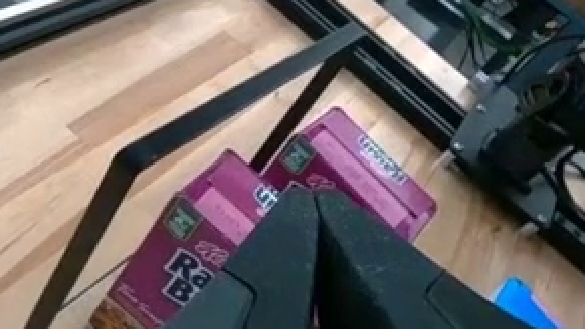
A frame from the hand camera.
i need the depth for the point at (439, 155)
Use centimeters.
Around 69.8 cm.

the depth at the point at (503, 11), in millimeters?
It's about 2906 mm away.

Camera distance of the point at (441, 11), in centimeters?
Estimated at 270.6 cm.

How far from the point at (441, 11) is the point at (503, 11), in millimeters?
Looks like 381 mm.

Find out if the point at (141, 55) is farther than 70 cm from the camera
no

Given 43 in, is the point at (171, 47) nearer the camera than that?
yes

